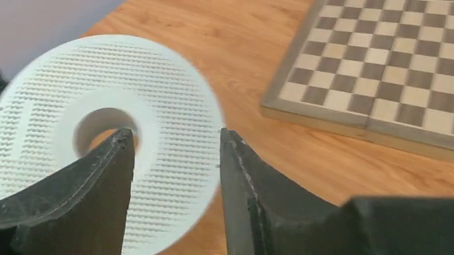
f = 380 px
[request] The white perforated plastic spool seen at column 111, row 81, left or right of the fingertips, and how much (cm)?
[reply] Left by 6.2 centimetres
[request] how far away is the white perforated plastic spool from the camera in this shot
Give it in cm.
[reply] 33.0 centimetres
